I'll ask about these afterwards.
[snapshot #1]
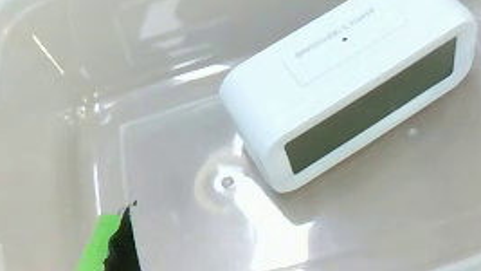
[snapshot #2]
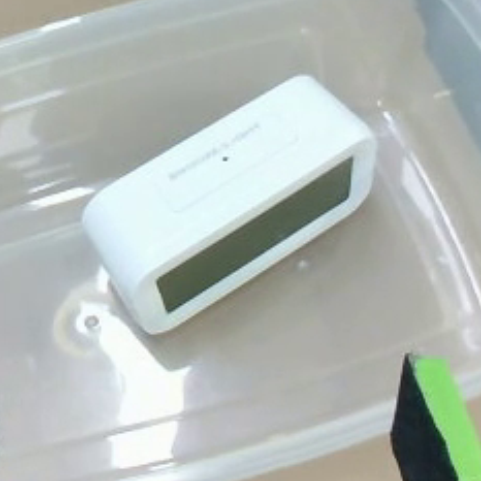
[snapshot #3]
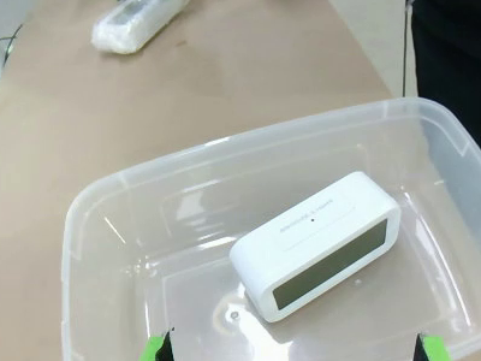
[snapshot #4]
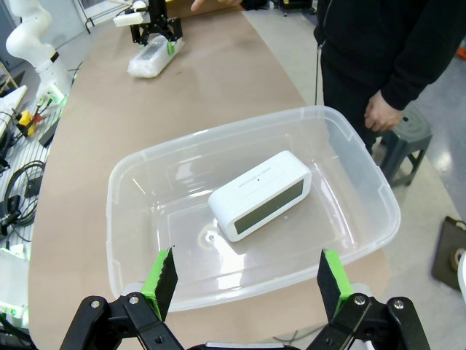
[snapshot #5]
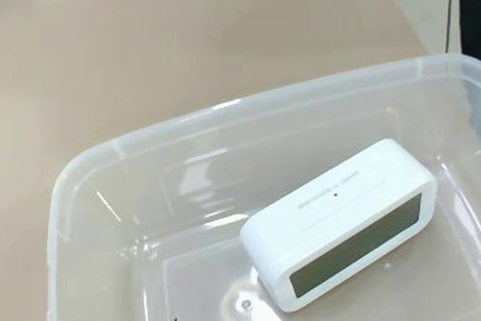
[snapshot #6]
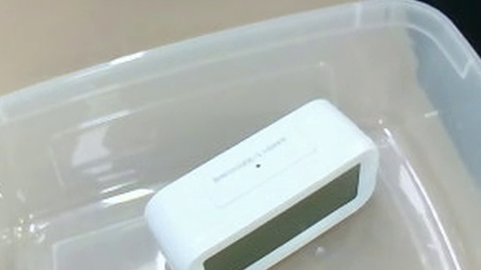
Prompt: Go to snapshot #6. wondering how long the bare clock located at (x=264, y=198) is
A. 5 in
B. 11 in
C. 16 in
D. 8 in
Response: A

